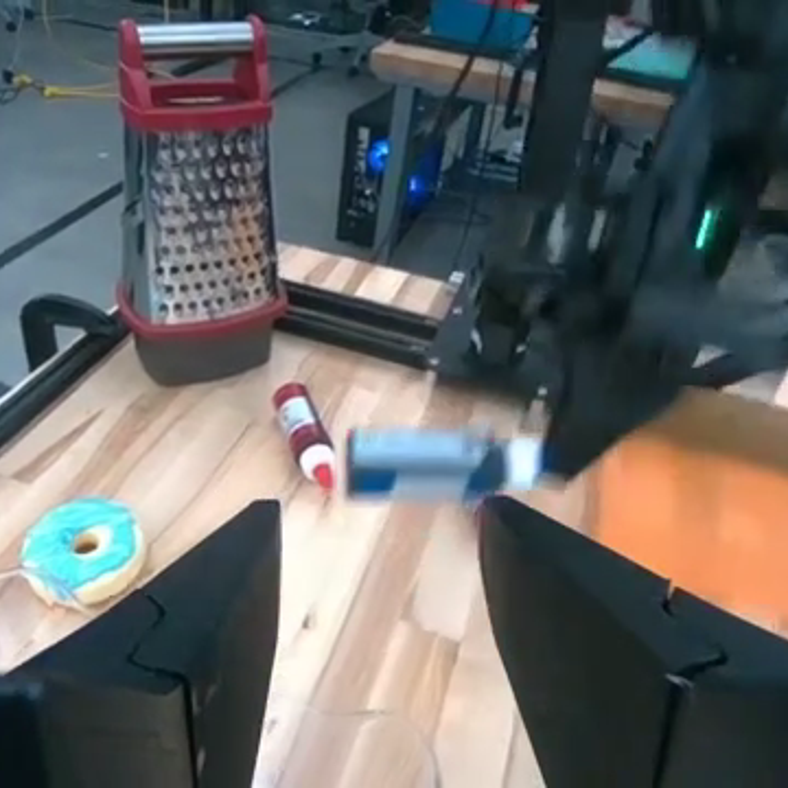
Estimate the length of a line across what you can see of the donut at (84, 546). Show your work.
True size ≈ 7.9 cm
Edge pixels: (29, 580), (136, 526)
Apparent size = √((136 − 29)² + (580 − 526)²) = 120 px
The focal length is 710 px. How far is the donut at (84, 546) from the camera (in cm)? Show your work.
Distance from the camera = focal length × true size / apparent size = 710 × 7.9 / 120 = 46.7 cm
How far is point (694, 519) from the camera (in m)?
0.591
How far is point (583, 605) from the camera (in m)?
0.073
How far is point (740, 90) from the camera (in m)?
0.272
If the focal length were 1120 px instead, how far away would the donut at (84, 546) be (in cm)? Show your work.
Distance from the camera = focal length × true size / apparent size = 1120 × 7.9 / 120 = 73.7 cm
